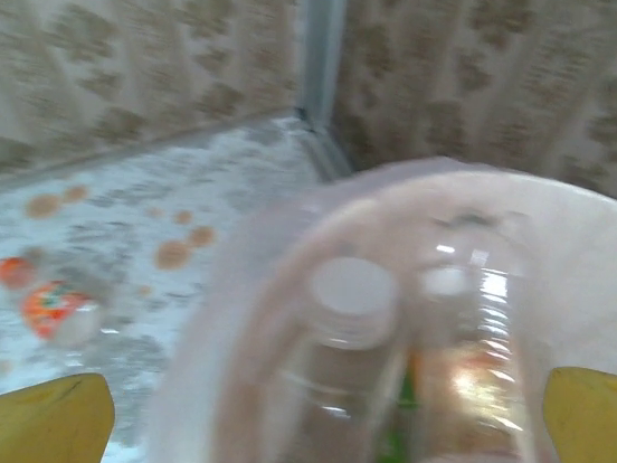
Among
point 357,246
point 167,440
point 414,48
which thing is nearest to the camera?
point 167,440

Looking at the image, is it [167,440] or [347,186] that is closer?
[167,440]

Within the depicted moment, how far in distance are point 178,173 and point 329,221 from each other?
440 mm

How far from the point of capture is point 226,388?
15.4cm

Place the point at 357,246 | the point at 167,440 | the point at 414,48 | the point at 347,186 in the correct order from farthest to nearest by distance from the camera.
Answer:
the point at 414,48 → the point at 357,246 → the point at 347,186 → the point at 167,440

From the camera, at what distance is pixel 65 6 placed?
0.456 m

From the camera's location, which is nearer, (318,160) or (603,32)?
(603,32)

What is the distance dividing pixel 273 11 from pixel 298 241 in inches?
18.62

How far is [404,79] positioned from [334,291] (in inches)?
14.04

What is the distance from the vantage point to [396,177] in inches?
8.11

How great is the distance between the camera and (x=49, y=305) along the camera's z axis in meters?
0.416

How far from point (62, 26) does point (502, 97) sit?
0.455 meters

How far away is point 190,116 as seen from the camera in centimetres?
63.7

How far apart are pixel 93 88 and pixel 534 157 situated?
503mm

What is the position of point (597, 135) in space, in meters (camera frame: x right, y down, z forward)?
(0.197, -0.065, 0.287)

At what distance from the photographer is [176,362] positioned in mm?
158

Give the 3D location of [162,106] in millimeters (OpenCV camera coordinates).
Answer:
(-201, -172, 603)

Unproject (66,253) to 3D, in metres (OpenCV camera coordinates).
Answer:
(-0.281, 0.025, 0.514)

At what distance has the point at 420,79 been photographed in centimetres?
44.5

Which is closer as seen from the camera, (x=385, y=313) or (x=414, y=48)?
(x=385, y=313)

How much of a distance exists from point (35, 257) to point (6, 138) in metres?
0.160

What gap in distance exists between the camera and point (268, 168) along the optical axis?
60.3 cm

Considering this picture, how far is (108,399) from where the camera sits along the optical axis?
0.315 ft
